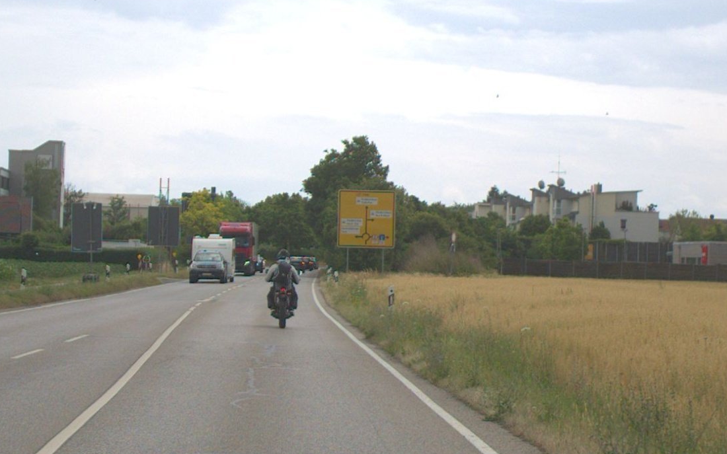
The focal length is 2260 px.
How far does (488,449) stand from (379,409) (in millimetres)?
5431

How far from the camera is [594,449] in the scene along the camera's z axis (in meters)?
18.7

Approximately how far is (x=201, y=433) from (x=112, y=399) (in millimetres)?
4882

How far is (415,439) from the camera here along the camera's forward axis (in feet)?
67.9

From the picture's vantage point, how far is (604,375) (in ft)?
84.5

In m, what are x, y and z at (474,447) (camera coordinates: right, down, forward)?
(0.98, 1.93, 19.96)

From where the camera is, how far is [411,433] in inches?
837

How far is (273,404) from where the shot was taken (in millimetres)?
25077

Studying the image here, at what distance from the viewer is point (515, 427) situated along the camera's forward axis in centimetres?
2257

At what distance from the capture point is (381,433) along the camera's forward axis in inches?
835

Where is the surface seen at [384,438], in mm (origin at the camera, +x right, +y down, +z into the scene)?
(196, 1923, 20682)

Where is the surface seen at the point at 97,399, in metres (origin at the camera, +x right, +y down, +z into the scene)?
(-2.97, 1.91, 25.19)

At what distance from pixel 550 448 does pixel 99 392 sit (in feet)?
26.5

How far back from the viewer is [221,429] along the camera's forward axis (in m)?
21.3

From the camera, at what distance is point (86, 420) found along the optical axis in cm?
2177

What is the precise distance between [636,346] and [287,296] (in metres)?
23.6
